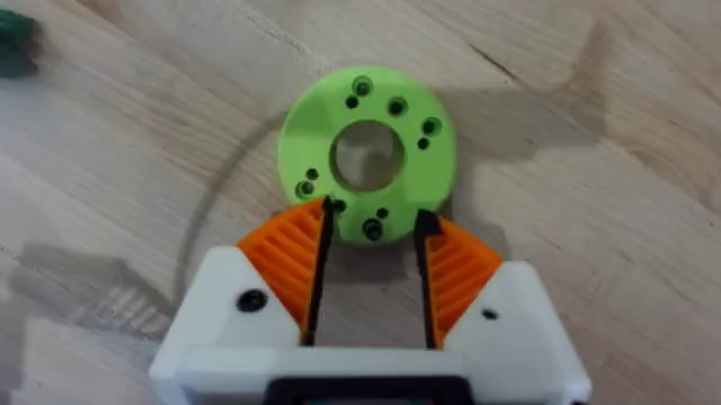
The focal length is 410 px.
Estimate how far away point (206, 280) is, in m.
0.143
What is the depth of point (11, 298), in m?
0.230
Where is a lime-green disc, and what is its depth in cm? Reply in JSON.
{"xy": [364, 93], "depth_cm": 19.7}
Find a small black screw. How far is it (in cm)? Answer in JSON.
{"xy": [251, 302], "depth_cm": 13.4}
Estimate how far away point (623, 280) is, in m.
0.228
